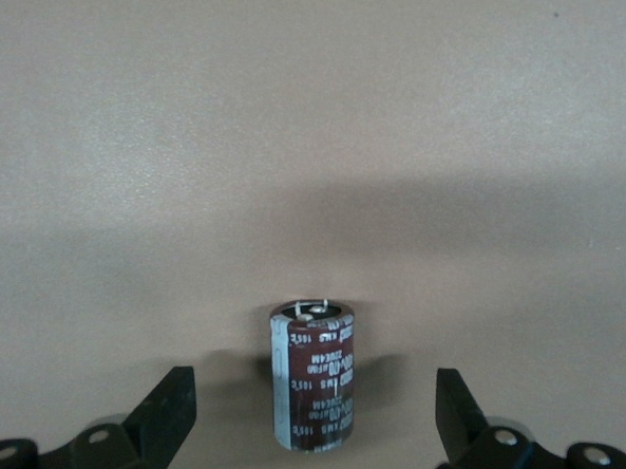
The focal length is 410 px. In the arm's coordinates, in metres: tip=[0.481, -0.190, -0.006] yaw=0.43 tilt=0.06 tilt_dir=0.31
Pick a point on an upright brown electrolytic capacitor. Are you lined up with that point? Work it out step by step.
Upright brown electrolytic capacitor: pixel (314, 374)
Where the gripper would land: (315, 390)
Offset right in the image: about 0.000 m
Offset up in the image: about 0.019 m
Image right, in the arm's axes = (cos(yaw), sin(yaw)) = (cos(0.43), sin(0.43)) = (0.909, 0.417)
Image up, in the arm's axes = (-sin(yaw), cos(yaw)) = (-0.417, 0.909)
Move = offset right * image right + offset up * image up = 0.000 * (0.909, 0.417) + 0.019 * (-0.417, 0.909) = (-0.008, 0.017) m
New position = tip + move = (0.481, -0.190) + (-0.008, 0.017) = (0.473, -0.173) m
Length of the move = sqrt((-0.008)^2 + 0.017^2) = 0.019 m
Lined up (within 0.02 m)? 0.019 < 0.02, so yes
